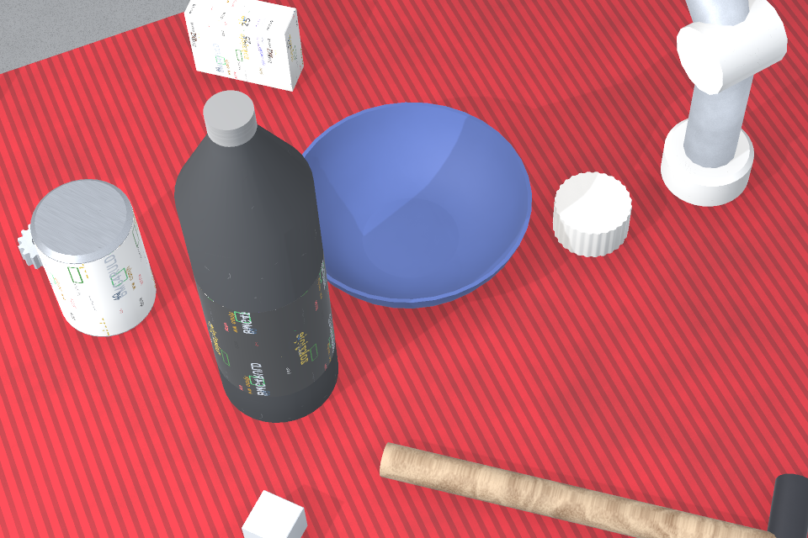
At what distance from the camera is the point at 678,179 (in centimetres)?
124.7

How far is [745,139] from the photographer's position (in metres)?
1.255

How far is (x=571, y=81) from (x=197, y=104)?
12.38 inches

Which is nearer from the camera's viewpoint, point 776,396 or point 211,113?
point 211,113

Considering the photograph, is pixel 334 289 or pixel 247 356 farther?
pixel 334 289

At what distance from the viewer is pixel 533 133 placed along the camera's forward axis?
130.9 cm

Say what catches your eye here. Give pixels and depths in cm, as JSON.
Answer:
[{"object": "bottle", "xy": [258, 264], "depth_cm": 99.4}, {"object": "cap", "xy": [592, 214], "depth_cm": 122.4}]

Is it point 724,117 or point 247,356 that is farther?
point 724,117

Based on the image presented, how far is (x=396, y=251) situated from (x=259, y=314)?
22.5 centimetres

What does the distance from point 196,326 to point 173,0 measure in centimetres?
142.4

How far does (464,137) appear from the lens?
4.135 ft

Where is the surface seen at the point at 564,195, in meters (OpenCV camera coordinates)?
(0.124, -0.057, 1.235)

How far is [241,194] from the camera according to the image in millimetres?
958

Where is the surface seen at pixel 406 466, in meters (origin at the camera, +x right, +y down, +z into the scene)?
(0.002, 0.139, 1.121)

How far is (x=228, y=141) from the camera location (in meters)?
0.935

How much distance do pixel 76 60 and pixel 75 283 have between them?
0.294 meters

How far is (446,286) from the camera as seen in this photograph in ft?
3.998

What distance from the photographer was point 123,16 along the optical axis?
8.296ft
